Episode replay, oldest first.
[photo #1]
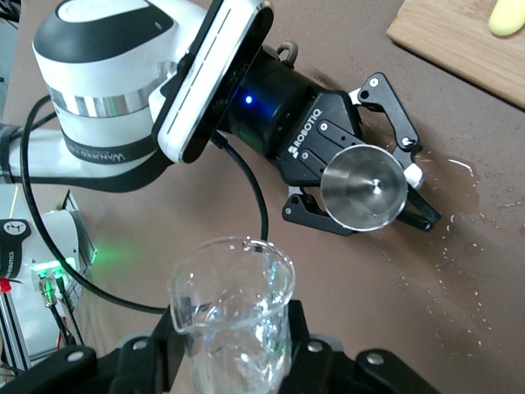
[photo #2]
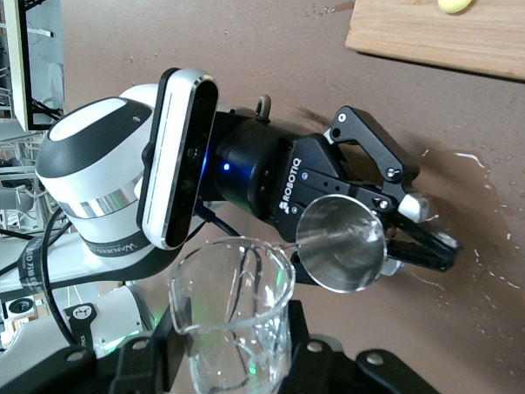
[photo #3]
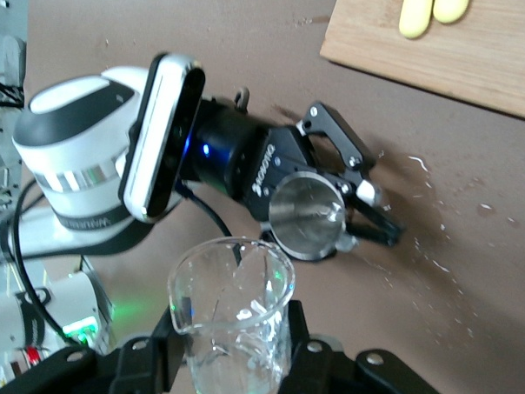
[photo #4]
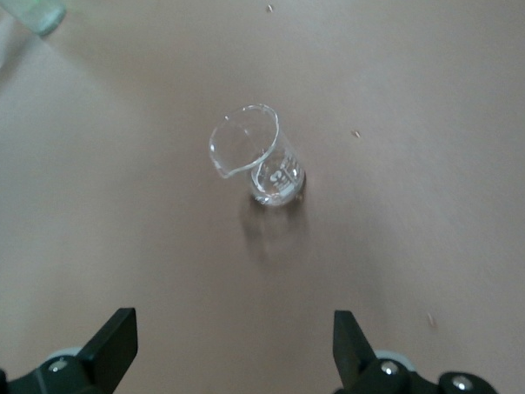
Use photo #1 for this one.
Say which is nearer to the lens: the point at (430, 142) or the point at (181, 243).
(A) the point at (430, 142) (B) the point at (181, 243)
A
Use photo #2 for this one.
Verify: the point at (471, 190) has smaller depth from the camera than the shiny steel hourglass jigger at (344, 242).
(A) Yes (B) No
B
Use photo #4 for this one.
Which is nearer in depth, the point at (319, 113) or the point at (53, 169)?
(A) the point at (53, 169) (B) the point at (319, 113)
B
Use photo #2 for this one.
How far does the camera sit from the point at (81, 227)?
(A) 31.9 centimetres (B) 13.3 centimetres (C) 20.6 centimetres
A
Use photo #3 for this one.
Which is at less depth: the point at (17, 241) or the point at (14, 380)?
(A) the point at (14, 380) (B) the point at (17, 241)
A
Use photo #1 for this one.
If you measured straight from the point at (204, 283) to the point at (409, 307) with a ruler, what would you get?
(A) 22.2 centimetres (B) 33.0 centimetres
A
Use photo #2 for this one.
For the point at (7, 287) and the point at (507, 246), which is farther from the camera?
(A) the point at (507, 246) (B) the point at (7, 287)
B
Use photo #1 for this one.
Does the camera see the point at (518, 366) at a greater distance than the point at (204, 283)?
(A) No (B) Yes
B
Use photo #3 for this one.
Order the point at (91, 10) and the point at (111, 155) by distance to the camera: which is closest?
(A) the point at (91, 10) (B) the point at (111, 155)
B
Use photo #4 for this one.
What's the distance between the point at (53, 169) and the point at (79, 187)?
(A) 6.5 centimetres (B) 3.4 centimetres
A
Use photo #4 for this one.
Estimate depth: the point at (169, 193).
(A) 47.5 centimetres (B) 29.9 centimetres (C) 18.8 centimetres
B
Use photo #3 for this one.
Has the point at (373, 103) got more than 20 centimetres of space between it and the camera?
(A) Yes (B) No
A
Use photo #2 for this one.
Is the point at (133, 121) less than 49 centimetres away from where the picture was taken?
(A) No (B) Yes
B
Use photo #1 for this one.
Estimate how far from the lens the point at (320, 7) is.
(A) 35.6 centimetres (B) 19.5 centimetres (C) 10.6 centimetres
A
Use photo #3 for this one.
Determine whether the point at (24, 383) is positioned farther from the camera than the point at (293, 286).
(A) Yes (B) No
B
